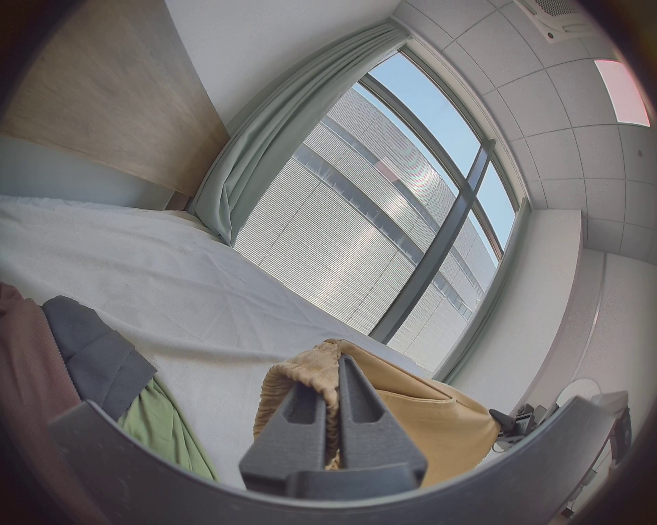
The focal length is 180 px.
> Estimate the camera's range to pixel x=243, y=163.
30.2in, roughly.
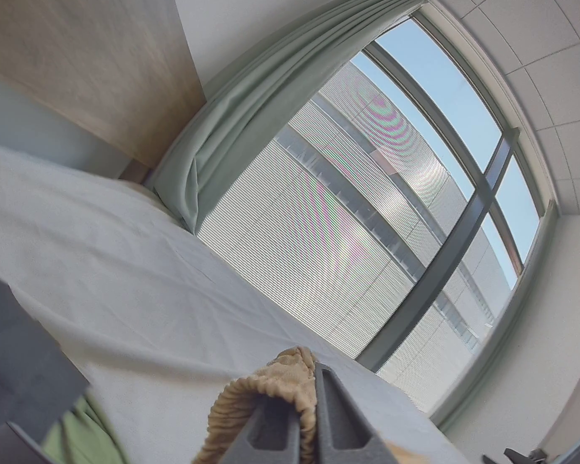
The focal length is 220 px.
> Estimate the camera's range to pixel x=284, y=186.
42.1in, roughly.
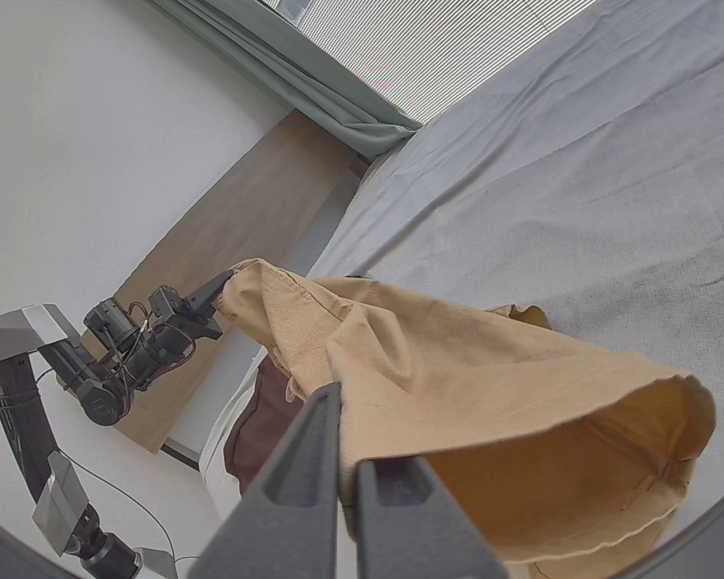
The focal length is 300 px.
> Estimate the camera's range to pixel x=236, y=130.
45.4in, roughly.
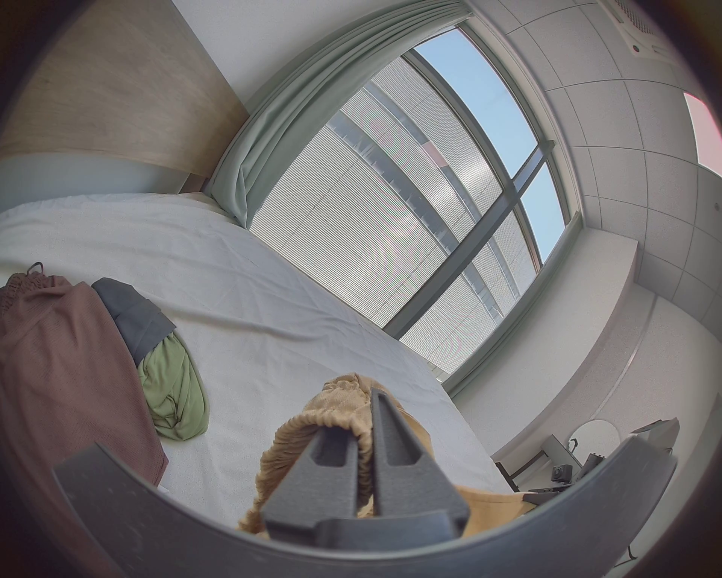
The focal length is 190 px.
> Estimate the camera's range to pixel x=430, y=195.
49.4in, roughly.
